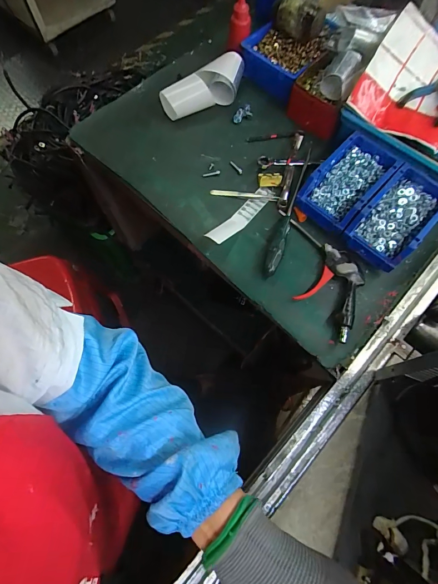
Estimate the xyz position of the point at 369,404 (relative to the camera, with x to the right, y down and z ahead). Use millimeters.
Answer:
(231, 172, 498)

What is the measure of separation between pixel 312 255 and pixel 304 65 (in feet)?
1.326

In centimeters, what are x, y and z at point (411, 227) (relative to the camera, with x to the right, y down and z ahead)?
(32.0, -10.7, 54.1)

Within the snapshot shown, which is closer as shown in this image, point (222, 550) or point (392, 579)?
point (222, 550)

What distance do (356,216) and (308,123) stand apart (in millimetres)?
258

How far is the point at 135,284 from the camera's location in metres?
1.174

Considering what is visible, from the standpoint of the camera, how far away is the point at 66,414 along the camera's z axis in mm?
258

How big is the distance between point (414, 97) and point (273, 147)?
27.9cm

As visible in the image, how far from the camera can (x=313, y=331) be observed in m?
0.521

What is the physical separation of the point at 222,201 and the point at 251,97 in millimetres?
268

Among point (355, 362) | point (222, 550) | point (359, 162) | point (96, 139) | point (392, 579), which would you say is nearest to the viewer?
point (222, 550)

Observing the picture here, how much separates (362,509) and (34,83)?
2.289 meters

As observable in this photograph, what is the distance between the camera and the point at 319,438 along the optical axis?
1.599 ft

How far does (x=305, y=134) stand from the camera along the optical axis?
0.653 metres

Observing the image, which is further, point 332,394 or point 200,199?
point 200,199

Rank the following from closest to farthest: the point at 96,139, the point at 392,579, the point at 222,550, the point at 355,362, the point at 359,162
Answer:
the point at 222,550 < the point at 392,579 < the point at 355,362 < the point at 359,162 < the point at 96,139

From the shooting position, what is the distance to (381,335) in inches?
21.38

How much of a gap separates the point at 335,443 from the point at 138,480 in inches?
13.06

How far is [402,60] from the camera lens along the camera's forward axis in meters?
0.630

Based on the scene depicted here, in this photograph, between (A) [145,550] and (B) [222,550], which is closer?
(B) [222,550]

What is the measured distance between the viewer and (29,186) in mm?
1045

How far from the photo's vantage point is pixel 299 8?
2.036ft

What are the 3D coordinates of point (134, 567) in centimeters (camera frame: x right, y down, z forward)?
(-15.7, 51.4, 60.7)
